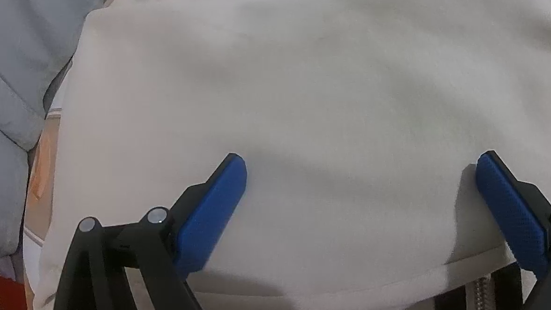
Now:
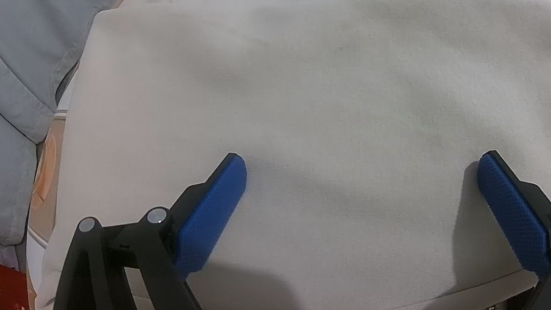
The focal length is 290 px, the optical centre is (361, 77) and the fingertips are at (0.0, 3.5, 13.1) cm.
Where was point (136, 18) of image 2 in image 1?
[127, 16]
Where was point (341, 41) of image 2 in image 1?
[323, 31]
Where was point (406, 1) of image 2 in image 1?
out of view
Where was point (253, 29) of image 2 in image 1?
[239, 24]
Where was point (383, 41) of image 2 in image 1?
[363, 30]
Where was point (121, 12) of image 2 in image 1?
[112, 11]
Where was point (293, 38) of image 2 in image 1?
[277, 30]
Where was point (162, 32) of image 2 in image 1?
[152, 29]
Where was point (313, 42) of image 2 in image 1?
[296, 33]
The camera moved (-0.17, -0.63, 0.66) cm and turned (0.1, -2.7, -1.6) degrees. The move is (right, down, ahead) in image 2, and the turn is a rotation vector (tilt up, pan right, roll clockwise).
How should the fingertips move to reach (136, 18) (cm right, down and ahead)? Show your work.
In image 1: (127, 16)
Lens distortion: too large to triangulate
Depth by eye ≈ 14.7 cm
Right of the camera ≈ -15.0 cm
Down from the camera ≈ -4.0 cm
Offset = (right, down, depth) − fingertips = (-15.0, -4.0, 14.7) − (0.0, 3.5, 13.1) = (-15.0, -7.5, 1.6) cm
Between the fingers? no
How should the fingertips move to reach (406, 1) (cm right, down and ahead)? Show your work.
In image 1: out of view, so can't triangulate
Depth by eye ≈ 15.0 cm
Right of the camera ≈ 2.4 cm
Down from the camera ≈ -4.1 cm
Offset = (right, down, depth) − fingertips = (2.4, -4.1, 15.0) − (0.0, 3.5, 13.1) = (2.4, -7.6, 1.9) cm
Between the fingers? no
